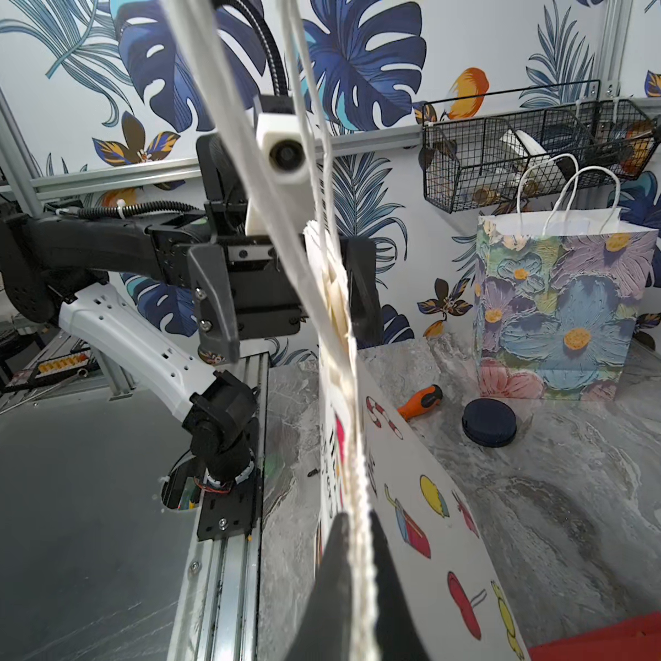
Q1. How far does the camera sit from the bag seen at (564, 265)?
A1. 52.7 cm

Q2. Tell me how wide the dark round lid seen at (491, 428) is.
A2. 8.1 cm

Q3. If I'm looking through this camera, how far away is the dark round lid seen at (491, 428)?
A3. 56.7 cm

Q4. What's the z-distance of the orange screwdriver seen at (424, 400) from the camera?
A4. 62.5 cm

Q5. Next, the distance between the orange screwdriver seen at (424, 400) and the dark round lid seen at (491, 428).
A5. 11.2 cm

